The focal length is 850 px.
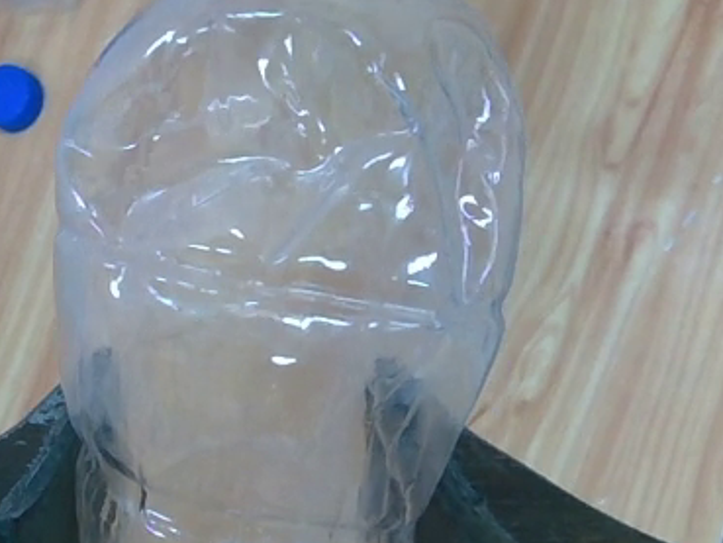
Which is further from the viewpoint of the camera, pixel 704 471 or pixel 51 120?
pixel 51 120

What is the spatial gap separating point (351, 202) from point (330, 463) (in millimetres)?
26

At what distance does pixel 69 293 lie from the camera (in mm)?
94

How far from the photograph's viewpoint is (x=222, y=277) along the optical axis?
0.279 feet

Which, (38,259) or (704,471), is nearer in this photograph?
(704,471)

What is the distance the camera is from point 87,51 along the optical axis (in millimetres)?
377

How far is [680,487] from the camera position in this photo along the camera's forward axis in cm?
30.0

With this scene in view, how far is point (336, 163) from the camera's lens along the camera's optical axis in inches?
3.39

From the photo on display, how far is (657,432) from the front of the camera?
0.304m

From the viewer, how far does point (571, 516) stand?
0.087 meters

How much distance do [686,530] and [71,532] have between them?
0.837 ft

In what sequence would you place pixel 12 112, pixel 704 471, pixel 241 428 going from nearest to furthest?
pixel 241 428, pixel 704 471, pixel 12 112

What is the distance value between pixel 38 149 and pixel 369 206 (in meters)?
0.330

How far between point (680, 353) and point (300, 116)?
251mm

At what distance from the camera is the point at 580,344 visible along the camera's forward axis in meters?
0.313

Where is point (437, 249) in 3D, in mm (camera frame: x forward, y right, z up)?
(88, 7, 2)

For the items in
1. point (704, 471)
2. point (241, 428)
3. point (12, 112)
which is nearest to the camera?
point (241, 428)

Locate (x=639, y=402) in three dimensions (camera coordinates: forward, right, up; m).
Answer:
(0.306, 0.095, -0.045)

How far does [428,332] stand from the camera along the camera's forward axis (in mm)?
88

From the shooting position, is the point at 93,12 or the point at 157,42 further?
the point at 93,12

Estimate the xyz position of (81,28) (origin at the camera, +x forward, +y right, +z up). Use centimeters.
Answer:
(38.0, -13.0, 11.3)

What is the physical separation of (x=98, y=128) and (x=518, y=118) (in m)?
0.047

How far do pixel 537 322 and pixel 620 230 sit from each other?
4.4 cm
